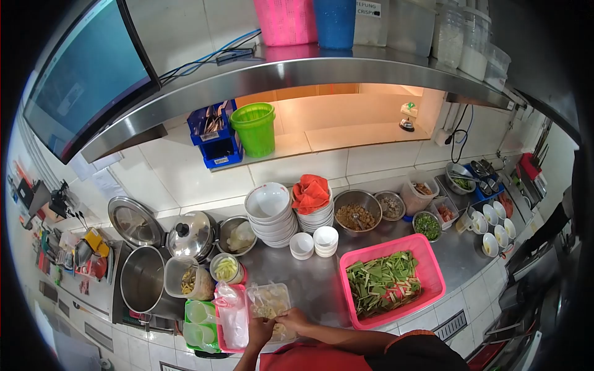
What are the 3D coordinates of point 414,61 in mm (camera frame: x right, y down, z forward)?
(299, -338, 329)

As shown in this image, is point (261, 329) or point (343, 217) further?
point (343, 217)

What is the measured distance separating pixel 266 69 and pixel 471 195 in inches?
48.76

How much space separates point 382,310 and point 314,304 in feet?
0.906

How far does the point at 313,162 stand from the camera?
2.474 ft

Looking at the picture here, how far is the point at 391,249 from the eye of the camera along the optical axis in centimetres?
70.0

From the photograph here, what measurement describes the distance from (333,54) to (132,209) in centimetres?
114.8

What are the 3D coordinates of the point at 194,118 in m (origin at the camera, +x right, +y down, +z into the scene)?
(-0.397, -0.287, 0.612)

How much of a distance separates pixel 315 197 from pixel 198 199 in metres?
0.553

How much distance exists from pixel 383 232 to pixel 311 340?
0.639 m

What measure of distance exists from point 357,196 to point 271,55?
71.5 centimetres

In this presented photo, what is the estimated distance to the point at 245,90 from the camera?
53.8 cm

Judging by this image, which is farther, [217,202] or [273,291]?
[217,202]

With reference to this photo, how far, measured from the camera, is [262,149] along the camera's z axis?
26.21 inches

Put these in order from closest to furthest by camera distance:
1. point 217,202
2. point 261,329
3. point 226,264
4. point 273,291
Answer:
point 261,329, point 273,291, point 226,264, point 217,202

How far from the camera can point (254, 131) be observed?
1.952 ft

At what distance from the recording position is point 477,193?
0.729 m

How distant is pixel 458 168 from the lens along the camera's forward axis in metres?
0.814

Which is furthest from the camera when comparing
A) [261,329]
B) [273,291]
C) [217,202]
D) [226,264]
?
[217,202]

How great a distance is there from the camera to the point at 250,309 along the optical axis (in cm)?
61.6

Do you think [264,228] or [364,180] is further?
[364,180]

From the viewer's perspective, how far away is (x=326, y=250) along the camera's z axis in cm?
71.3

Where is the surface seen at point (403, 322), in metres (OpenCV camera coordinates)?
(0.920, 1.129, 1.180)
